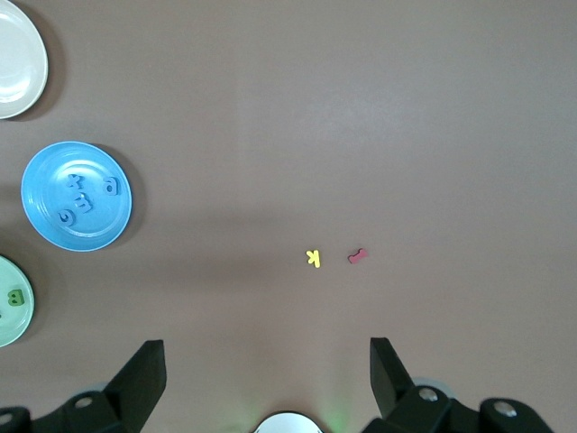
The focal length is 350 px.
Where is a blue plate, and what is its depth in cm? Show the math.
Position in the image: (45, 180)
Endpoints: (21, 196), (132, 196)
Apparent size = 132 - 21 = 111 px
Physical size: about 19.8 cm
Distance from the camera = focal length * physical size / apparent size = 350 * 19.8 / 111 = 62.4 cm
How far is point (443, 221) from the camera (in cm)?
63.9
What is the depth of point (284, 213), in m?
0.642
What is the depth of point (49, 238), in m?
0.634
